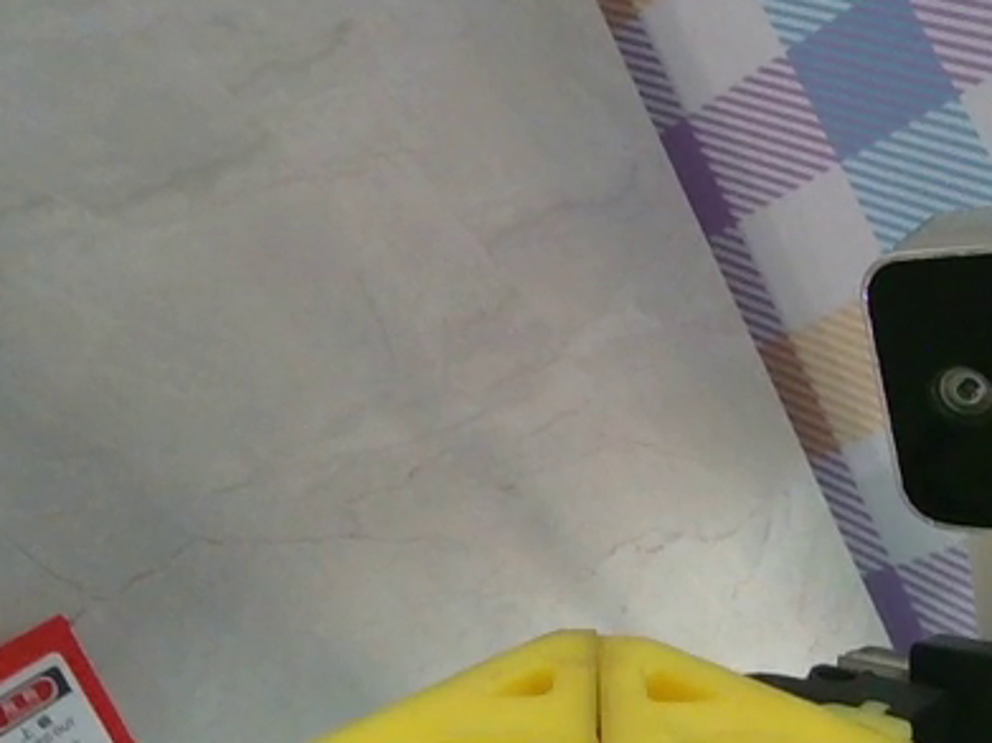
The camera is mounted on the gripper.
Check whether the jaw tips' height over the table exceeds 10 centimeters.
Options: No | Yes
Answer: Yes
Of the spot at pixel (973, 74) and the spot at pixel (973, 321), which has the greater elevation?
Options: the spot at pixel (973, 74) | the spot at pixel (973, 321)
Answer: the spot at pixel (973, 321)
